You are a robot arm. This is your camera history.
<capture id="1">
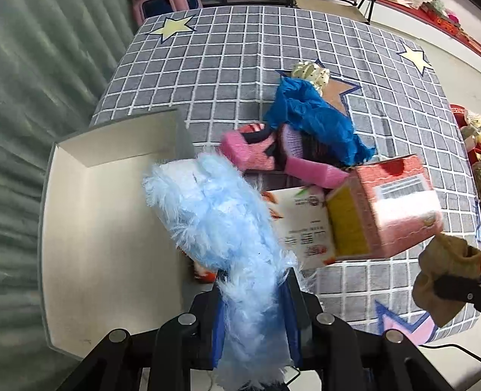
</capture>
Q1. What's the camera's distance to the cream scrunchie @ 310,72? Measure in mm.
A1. around 314mm

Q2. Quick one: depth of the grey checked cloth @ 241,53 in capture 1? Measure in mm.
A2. around 399mm

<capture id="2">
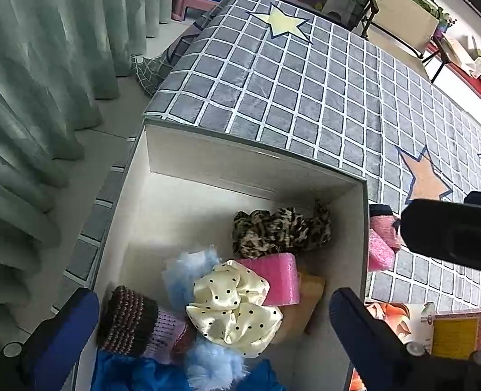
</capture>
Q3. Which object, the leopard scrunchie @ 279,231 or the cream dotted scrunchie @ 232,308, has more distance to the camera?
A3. the leopard scrunchie

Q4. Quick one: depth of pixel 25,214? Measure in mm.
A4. around 521mm

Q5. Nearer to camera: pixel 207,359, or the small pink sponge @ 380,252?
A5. pixel 207,359

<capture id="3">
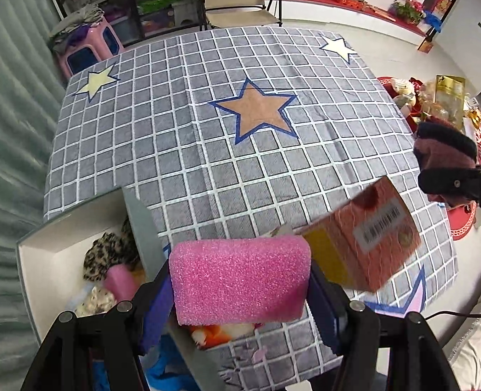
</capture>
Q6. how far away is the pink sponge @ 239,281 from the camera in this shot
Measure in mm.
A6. around 95mm

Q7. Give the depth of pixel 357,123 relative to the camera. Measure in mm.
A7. around 368mm

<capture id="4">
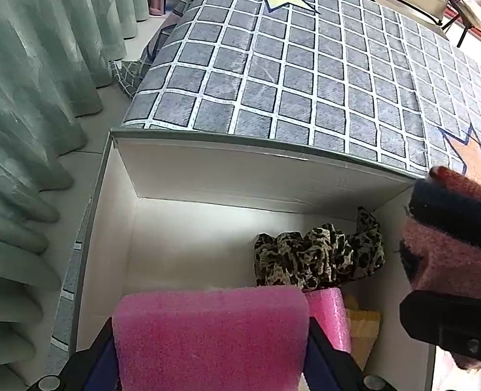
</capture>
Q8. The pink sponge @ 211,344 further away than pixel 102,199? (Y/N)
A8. N

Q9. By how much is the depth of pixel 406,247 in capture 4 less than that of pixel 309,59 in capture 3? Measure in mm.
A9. 322mm

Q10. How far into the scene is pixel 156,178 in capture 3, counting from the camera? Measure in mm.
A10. around 310mm

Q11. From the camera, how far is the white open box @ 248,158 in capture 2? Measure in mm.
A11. around 235mm

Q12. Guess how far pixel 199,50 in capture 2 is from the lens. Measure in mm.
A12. around 367mm

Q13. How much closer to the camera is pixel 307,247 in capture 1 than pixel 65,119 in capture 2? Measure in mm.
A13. 420mm

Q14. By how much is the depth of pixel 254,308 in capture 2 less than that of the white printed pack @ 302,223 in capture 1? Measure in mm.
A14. 51mm

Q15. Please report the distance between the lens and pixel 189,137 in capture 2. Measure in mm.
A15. around 218mm

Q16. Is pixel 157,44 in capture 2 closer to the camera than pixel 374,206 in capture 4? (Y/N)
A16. N

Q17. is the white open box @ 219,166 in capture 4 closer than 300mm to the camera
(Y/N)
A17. Y

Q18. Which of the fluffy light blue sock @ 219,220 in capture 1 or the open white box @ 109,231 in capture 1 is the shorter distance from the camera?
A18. the fluffy light blue sock

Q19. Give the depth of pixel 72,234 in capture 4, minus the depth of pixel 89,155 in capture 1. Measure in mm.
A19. 447mm

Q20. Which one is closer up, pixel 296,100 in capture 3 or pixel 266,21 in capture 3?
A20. pixel 296,100 in capture 3

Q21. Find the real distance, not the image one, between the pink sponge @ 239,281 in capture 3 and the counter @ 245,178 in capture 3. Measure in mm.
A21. around 233mm

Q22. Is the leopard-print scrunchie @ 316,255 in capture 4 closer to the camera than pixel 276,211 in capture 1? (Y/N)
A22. Y

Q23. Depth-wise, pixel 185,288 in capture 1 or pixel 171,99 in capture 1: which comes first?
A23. pixel 185,288 in capture 1

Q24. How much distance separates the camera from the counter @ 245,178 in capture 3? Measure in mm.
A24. around 319mm

